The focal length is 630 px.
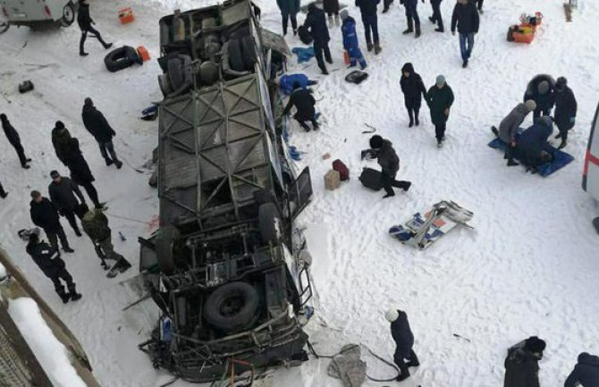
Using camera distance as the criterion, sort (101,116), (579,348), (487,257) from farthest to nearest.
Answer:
(101,116)
(487,257)
(579,348)

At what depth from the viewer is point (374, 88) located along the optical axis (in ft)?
46.3

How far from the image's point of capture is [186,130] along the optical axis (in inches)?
422

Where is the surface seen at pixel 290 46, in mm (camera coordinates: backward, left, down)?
(-15969, 239, -3734)

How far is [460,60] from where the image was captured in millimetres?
14250

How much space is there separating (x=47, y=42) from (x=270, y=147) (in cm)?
1020

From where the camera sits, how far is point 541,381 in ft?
26.4

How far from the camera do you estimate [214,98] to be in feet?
36.2

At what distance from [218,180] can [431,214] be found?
3625mm

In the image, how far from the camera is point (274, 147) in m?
10.6

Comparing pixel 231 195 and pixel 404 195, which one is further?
pixel 404 195

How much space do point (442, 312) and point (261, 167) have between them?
3.52 metres

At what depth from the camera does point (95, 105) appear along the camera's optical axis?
49.1 feet

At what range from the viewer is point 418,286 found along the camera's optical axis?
974 centimetres

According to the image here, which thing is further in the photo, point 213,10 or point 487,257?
point 213,10

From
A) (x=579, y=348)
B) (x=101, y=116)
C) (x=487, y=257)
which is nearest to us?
(x=579, y=348)

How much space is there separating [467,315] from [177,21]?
8.85 meters

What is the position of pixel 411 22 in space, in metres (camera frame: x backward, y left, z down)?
(-15.23, -2.73, -4.15)

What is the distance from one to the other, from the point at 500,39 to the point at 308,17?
4.43 m

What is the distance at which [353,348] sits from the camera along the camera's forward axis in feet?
29.5

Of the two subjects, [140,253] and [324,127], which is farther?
[324,127]

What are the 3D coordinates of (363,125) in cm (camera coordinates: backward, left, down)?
(-1320, -135, -143)

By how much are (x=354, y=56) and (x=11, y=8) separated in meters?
9.47
